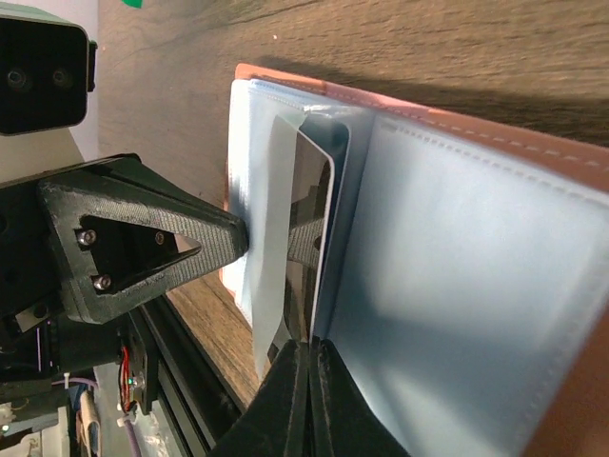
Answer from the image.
Please tell me whether pixel [64, 416] or pixel [70, 263] is farther from the camera. Use a full sentence. Answer: In this photo, of pixel [64, 416] and pixel [70, 263], the more distant one is pixel [64, 416].
Please tell me whether pixel [343, 145] or pixel [502, 396] is farther from the camera. Use a full sentence. Answer: In this photo, of pixel [343, 145] and pixel [502, 396], the more distant one is pixel [343, 145].
Please tell me whether pixel [306, 48] or pixel [416, 371] is farther from the camera. Use a full sentence. Answer: In this photo, of pixel [306, 48] and pixel [416, 371], the more distant one is pixel [306, 48].
Let me know the depth of pixel [169, 16]. In millimeters, please. Use a full sentence. Answer: Looking through the camera, pixel [169, 16] is about 251 mm away.
How far is pixel [416, 371] to pixel [64, 416], in millimeters? Use a full sentence. Answer: A straight line from pixel [416, 371] to pixel [64, 416] would be 1453 mm long.
